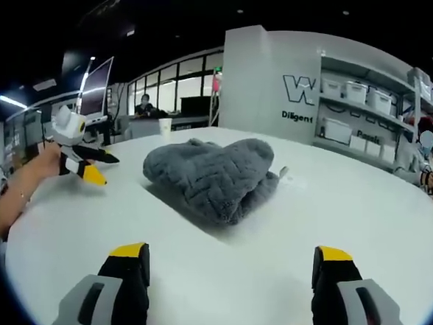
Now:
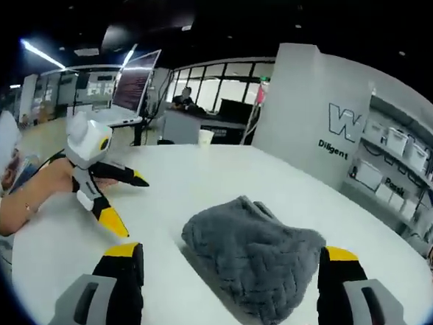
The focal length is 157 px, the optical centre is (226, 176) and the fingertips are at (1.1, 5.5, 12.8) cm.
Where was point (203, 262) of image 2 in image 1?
[161, 184]
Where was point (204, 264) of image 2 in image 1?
[162, 184]
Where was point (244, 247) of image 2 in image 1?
[191, 159]
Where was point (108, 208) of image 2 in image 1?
[89, 166]
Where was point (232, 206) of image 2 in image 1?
[182, 144]
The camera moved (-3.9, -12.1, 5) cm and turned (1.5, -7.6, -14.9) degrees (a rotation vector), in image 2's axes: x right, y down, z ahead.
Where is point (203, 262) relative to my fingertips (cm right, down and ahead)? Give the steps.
In image 1: (161, 184)
Lens distortion: too large to triangulate
Depth by eye ≈ 18.0 cm
Right of the camera ≈ -3.0 cm
Down from the camera ≈ 11.2 cm
From the fingertips = (right, down, depth) - fingertips = (-3.0, 11.2, 18.0) - (1.1, 5.5, 12.8) = (-4.1, 5.7, 5.2) cm
Between the fingers? no
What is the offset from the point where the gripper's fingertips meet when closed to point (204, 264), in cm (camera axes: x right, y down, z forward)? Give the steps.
In image 1: (162, 184)
Lens distortion: too large to triangulate
Depth by eye ≈ 17.9 cm
Right of the camera ≈ -2.9 cm
Down from the camera ≈ 11.4 cm
From the fingertips = (right, down, depth) - fingertips = (-2.9, 11.4, 17.9) - (1.1, 5.5, 12.8) = (-4.0, 5.9, 5.1) cm
Between the fingers? no
